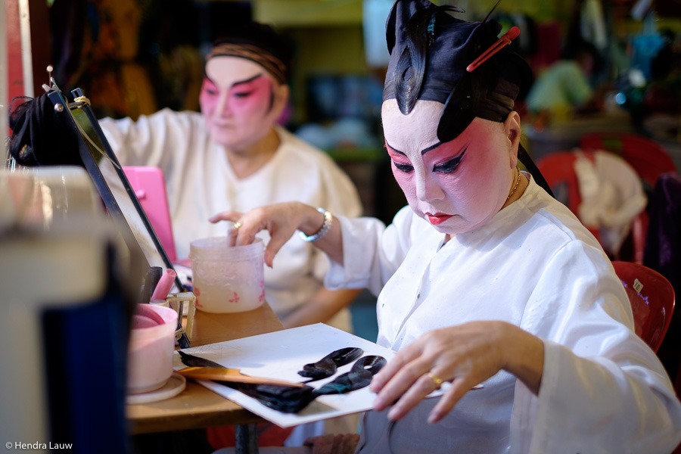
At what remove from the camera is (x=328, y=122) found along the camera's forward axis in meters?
4.25

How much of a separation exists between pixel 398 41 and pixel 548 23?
9.99 ft

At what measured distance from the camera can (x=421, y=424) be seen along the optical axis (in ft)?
3.01

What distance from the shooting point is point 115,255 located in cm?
52

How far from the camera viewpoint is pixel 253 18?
329 centimetres

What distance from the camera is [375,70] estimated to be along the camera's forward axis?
144 inches

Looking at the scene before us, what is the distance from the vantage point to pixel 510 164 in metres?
0.92

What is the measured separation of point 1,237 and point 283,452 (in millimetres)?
701

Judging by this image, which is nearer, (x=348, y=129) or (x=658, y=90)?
(x=658, y=90)

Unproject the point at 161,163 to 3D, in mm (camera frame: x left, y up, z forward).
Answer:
(480, 169, 1692)

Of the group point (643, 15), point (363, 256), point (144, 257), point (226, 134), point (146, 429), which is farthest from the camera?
point (643, 15)

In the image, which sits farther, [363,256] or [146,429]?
[363,256]

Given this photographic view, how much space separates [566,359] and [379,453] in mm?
378

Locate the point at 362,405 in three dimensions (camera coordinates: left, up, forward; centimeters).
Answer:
(-2, -20, 70)

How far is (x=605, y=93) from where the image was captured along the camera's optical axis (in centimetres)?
353

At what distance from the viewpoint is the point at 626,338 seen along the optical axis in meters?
0.74

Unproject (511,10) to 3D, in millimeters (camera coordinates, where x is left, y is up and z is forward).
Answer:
(-961, 1216, 3541)

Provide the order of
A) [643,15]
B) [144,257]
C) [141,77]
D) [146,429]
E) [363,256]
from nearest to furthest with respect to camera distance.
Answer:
[146,429] → [144,257] → [363,256] → [141,77] → [643,15]

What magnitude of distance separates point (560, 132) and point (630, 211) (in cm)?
124

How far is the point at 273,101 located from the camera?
171cm

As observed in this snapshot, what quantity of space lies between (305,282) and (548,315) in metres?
0.95

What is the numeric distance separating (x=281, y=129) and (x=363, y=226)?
0.72 metres

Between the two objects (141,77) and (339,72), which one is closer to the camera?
(141,77)
